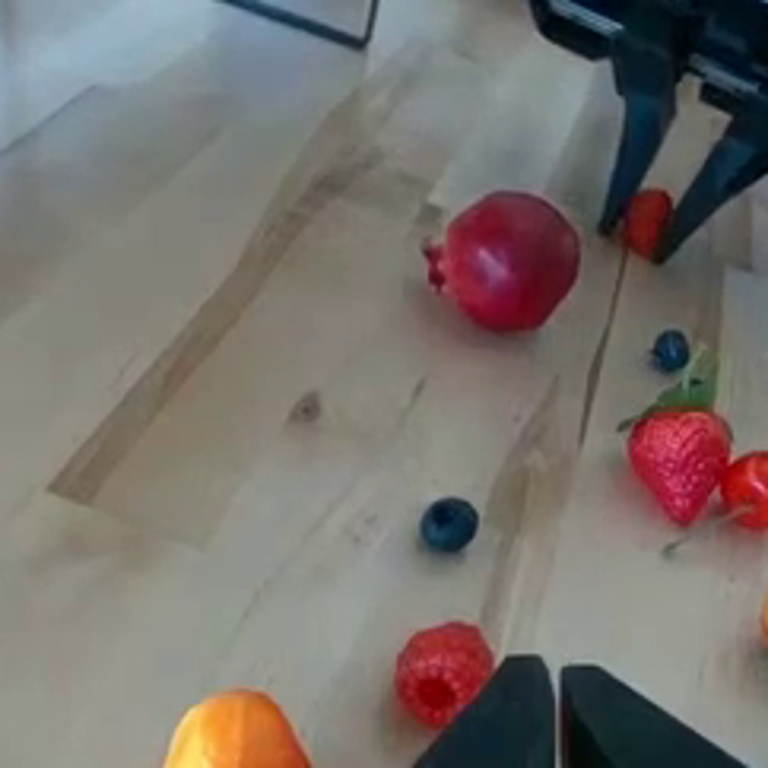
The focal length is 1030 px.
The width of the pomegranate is 4.7 cm.
